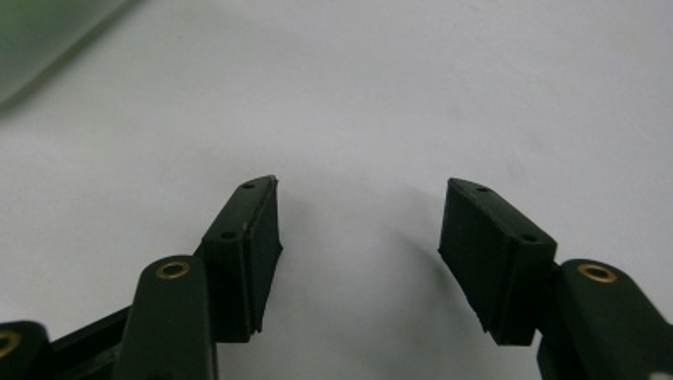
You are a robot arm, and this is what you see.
1. Looking at this photo, what's the depth of the point at column 78, row 271? Use cm.
9.6 cm, roughly.
2. Give me the depth of the point at column 7, row 130. Use cm.
It's about 11.5 cm away.
3. What's the camera depth reading for the point at column 655, row 301? Use cm.
I'd estimate 11.4 cm.
4. For the log: distance between the point at column 458, row 242 and the point at column 222, row 242? Use cm.
Looks like 5.5 cm.
5. I need the actual distance from the point at column 655, row 301 to the point at column 603, row 69, not the on-screen one. Use cm.
They're about 11.3 cm apart.
6. Work out how far the point at column 603, row 69 is from the camera's viewpoint. Use cm.
Somewhere near 17.4 cm.
